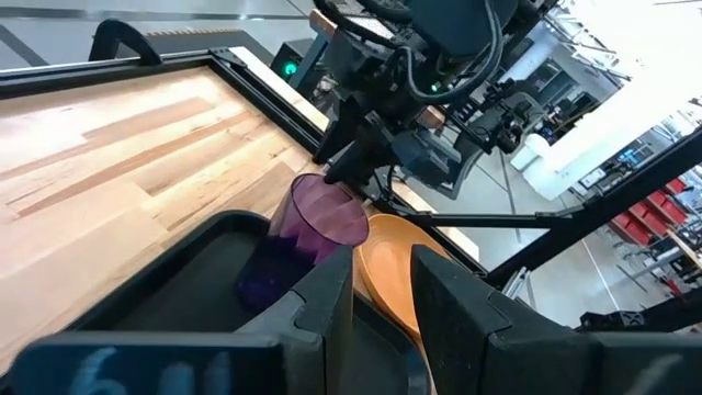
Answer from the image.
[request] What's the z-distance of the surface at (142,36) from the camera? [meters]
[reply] 0.543 m
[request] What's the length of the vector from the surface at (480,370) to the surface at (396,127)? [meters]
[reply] 0.268 m
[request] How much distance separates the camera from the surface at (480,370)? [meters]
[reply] 0.063 m
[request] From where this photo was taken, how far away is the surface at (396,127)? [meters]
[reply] 0.313 m
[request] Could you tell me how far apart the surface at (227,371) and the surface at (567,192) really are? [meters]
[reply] 5.938 m
